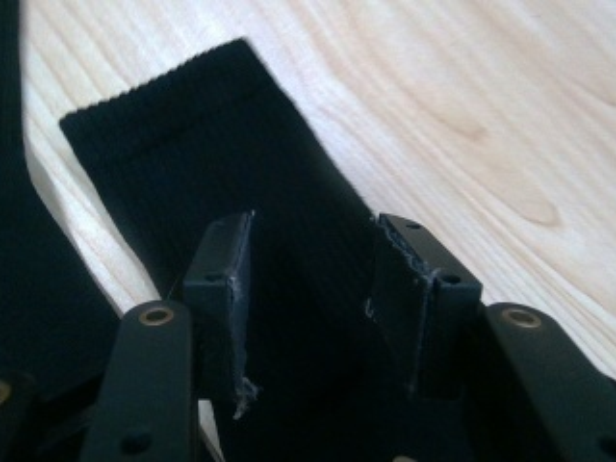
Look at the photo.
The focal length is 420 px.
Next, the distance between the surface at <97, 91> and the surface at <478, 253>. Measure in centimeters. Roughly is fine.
Approx. 14cm
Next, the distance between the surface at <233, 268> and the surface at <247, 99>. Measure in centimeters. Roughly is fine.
Approx. 9cm
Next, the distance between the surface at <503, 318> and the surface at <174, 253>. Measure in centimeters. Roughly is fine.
Approx. 8cm
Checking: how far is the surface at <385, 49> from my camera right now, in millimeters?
Approx. 169mm
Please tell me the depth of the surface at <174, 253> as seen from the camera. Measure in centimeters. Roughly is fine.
Approx. 11cm
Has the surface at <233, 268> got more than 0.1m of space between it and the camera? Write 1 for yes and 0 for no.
0
